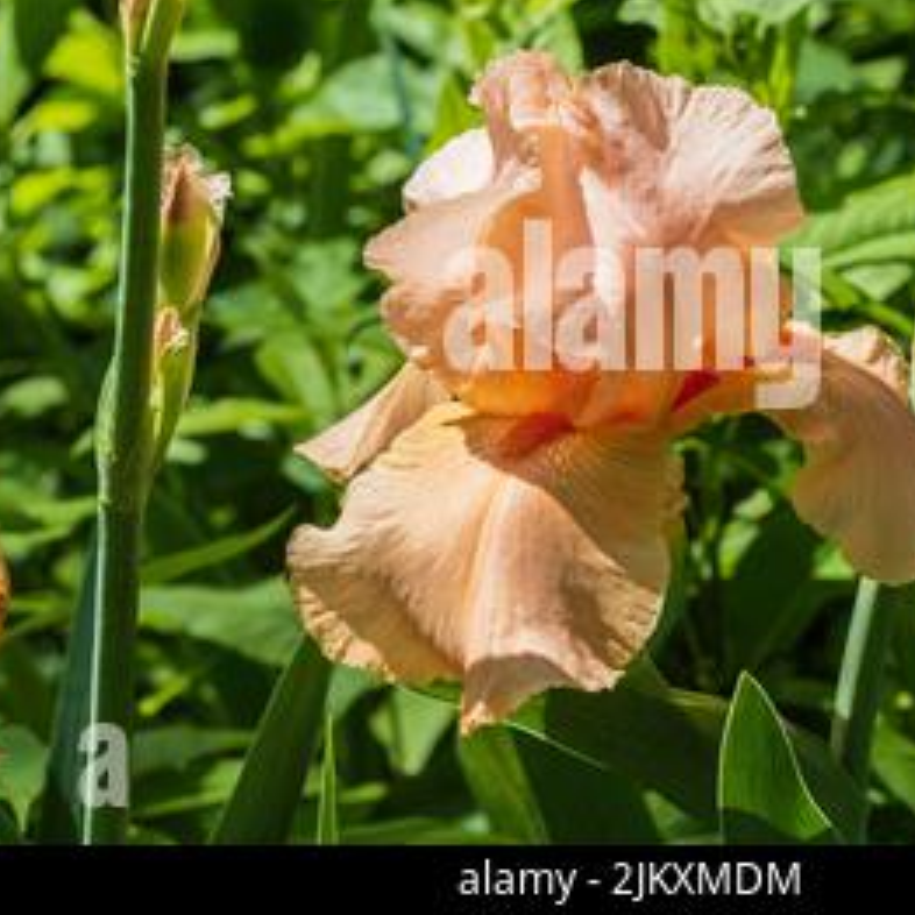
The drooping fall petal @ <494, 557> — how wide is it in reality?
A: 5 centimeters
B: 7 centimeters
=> B
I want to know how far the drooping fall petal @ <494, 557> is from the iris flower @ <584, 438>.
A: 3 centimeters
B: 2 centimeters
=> A
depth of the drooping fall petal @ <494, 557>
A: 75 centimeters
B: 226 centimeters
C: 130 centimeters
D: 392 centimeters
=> A
